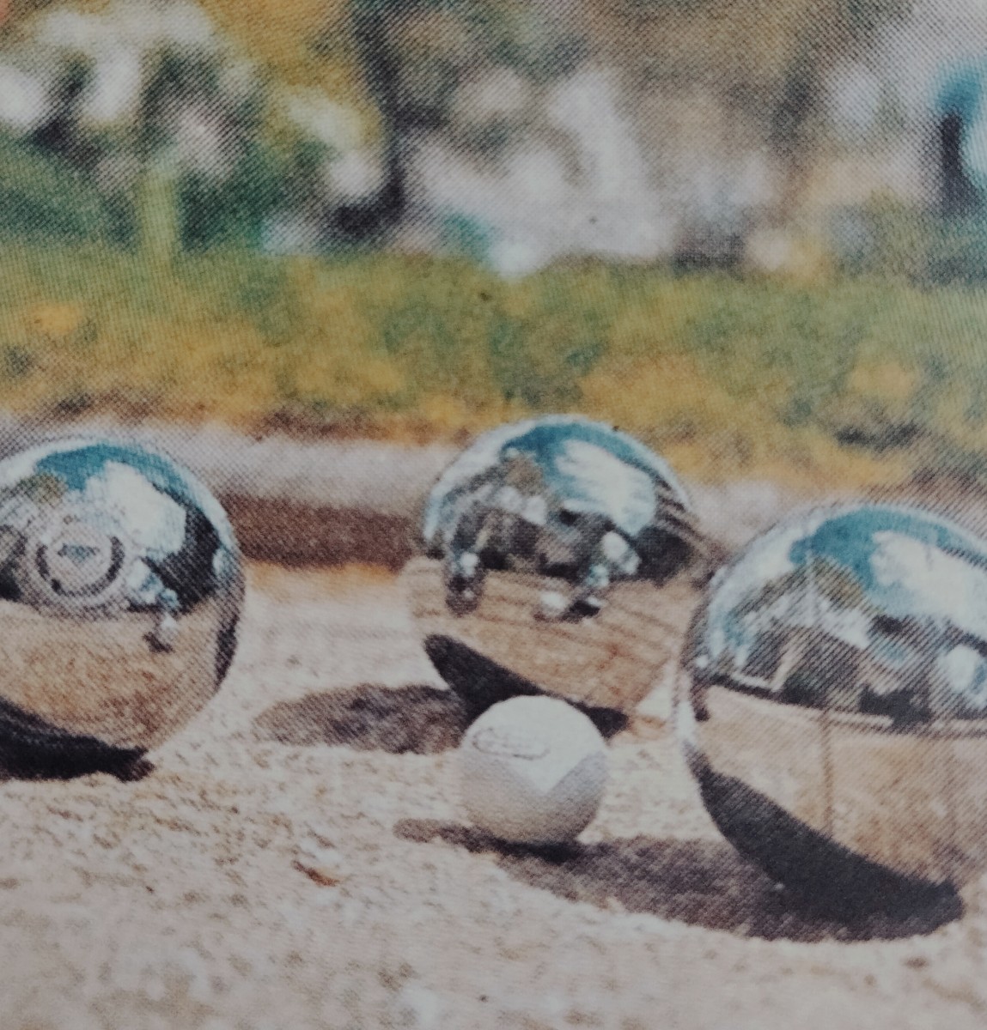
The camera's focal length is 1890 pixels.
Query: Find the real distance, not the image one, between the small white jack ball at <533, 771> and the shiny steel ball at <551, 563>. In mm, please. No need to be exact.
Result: Around 46 millimetres.
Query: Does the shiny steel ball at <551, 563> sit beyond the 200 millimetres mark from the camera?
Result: Yes.
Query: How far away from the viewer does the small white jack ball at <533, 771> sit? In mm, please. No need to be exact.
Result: Around 400 millimetres.
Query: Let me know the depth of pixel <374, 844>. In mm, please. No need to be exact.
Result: Around 409 millimetres.
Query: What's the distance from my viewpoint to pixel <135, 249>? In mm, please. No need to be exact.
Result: Around 429 millimetres.
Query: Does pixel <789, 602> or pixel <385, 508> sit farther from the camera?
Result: Pixel <385, 508>.
